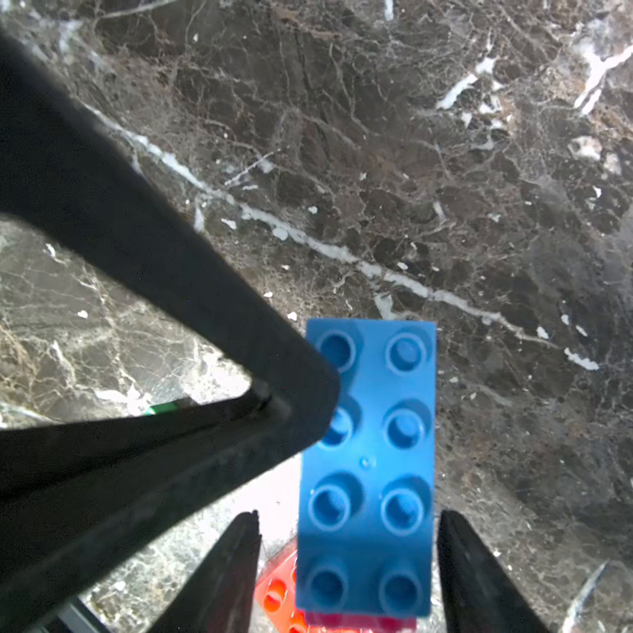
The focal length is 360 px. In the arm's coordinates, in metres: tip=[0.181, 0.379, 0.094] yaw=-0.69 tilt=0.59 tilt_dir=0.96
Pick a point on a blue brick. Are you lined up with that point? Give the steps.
Blue brick: at (366, 438)
Spot straight below the gripper: (347, 528)
Offset right in the picture ≈ 0.004 m
Offset up in the picture ≈ 0.024 m
Picture right, in the arm's axes = (cos(yaw), sin(yaw)) = (cos(-0.69), sin(-0.69)) = (0.771, -0.637)
Picture up, in the arm's axes = (-sin(yaw), cos(yaw)) = (0.637, 0.771)
Move = offset right · picture right + offset up · picture up = 0.004 · (0.771, -0.637) + 0.024 · (0.637, 0.771) = (0.018, 0.016) m
Target = tip + move = (0.181, 0.379) + (0.018, 0.016) = (0.199, 0.395) m
Length of the move = √(0.018² + 0.016²) = 0.024 m
Lined up (within 0.02 m)? 0.024 ≥ 0.02, so no
